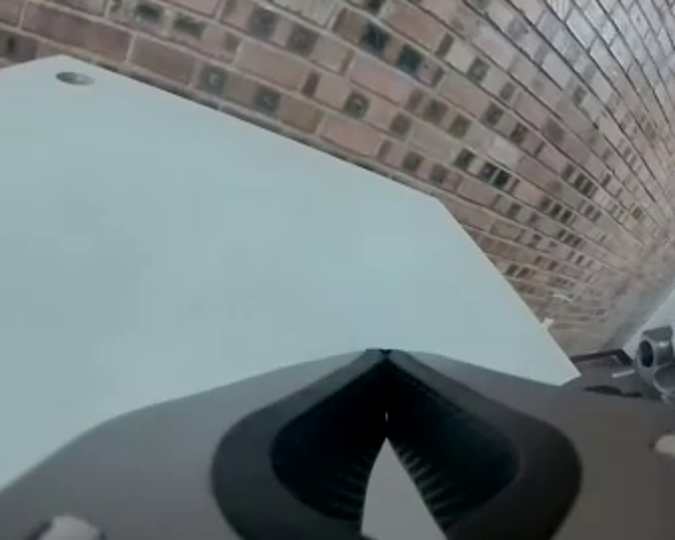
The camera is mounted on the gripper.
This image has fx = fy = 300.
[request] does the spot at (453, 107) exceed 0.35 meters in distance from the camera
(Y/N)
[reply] Y
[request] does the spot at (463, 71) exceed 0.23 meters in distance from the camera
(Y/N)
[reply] Y
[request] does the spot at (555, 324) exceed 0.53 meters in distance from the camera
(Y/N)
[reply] Y
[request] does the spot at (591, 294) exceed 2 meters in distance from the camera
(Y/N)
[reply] N
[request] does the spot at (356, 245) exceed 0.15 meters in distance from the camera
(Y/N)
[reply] Y
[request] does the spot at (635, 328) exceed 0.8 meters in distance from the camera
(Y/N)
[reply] Y
